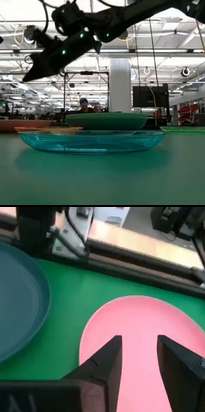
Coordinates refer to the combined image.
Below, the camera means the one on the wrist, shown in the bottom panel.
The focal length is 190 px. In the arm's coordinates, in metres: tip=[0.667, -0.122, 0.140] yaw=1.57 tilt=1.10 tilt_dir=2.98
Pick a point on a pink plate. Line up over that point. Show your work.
Pink plate: at (148, 327)
Spot straight below the gripper: (94, 402)
Offset right in the image ≈ 0.073 m
Offset up in the image ≈ 0.113 m
Image right, in the arm's axes = (cos(yaw), sin(yaw)) = (cos(1.57), sin(1.57)) = (0.001, 1.000)
Image up, in the arm's axes = (-sin(yaw), cos(yaw)) = (-1.000, 0.001)
Move = offset right × image right + offset up × image up = 0.073 × (0.001, 1.000) + 0.113 × (-1.000, 0.001) = (-0.113, 0.073) m
Goal = tip + move = (0.667, -0.122) + (-0.113, 0.073) = (0.554, -0.049) m
Distance to move = √((-0.113)² + 0.073²) = 0.135 m
Already lined up (within 0.02 m)? 0.135 ≥ 0.02, so no
